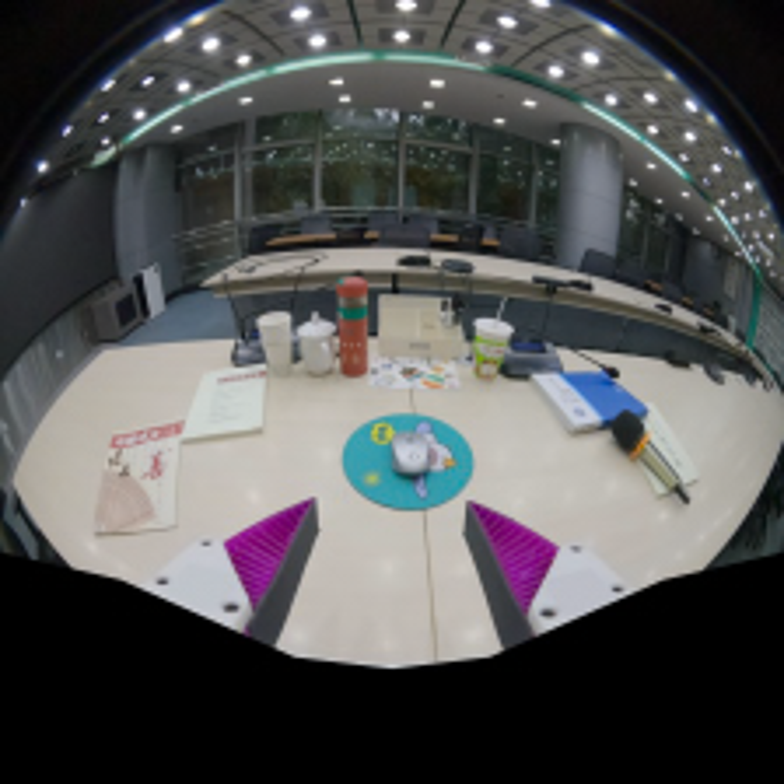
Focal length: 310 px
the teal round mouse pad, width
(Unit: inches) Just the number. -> 8.4
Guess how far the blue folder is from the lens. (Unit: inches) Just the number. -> 25.4
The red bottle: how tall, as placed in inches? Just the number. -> 8.6
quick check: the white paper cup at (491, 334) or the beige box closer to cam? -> white paper cup
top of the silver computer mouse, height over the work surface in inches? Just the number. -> 1.5
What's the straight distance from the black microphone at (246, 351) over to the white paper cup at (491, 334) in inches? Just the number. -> 24.4
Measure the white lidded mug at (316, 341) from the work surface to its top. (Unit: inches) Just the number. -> 4.7
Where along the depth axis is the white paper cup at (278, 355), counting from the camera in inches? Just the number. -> 26.6
